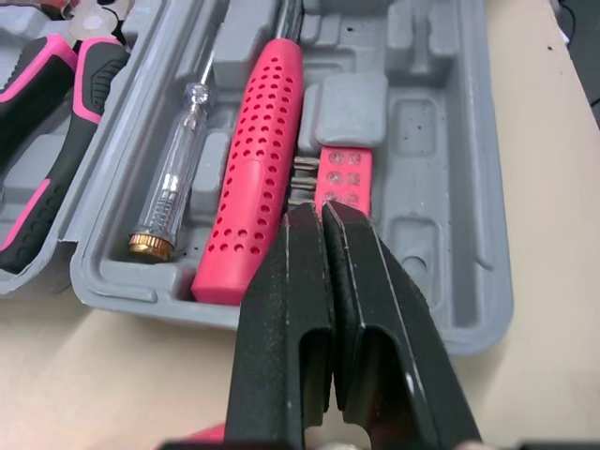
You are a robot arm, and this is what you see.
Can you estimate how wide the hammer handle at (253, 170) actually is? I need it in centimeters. 2.1 centimeters
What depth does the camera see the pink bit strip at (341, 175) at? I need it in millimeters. 113 millimeters
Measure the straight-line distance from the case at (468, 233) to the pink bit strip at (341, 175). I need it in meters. 0.040 meters
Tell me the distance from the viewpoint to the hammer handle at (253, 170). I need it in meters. 0.115 meters
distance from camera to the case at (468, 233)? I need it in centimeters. 10.2 centimeters
